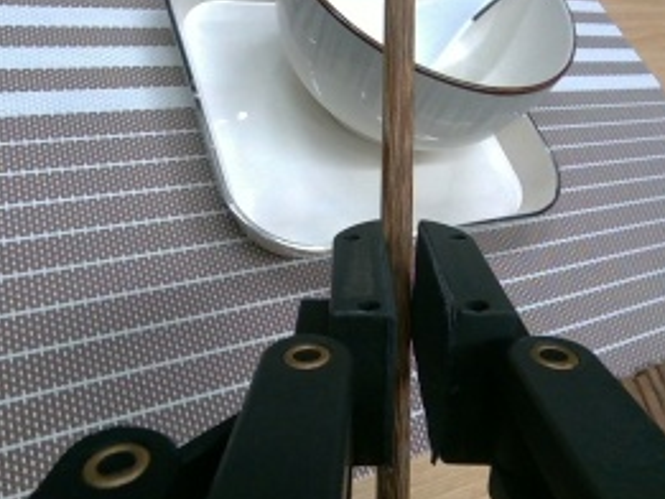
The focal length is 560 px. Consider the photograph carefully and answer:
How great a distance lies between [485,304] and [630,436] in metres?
0.027

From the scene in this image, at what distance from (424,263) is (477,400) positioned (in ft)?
0.088

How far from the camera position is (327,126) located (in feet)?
0.766

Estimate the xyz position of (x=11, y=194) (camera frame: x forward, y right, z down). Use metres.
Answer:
(0.181, -0.104, -0.018)

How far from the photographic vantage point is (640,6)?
387 mm

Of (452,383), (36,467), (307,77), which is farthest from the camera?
(307,77)

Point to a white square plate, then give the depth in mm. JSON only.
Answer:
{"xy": [253, 113], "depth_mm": 226}

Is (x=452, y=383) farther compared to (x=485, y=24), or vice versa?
(x=485, y=24)

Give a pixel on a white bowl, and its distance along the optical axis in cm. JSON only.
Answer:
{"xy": [342, 67], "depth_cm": 18.0}

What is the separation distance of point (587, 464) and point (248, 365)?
13.5 centimetres

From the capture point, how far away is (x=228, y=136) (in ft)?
0.710

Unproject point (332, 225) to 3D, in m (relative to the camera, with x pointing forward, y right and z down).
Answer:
(0.210, 0.000, -0.009)

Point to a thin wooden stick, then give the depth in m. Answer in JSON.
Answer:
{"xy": [393, 100], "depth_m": 0.099}

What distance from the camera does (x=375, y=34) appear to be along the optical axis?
23.1 centimetres

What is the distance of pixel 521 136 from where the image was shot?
0.827 feet

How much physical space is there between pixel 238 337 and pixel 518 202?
0.140m

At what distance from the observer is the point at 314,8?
0.175 m

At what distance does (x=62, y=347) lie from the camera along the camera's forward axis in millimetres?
163

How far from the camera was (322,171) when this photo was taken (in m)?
0.221

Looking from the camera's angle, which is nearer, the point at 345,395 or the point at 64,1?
the point at 345,395
